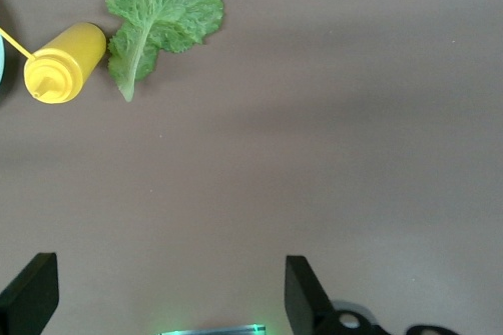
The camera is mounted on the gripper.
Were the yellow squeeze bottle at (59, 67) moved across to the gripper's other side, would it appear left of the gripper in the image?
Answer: no
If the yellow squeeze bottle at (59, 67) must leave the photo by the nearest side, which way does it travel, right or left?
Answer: left
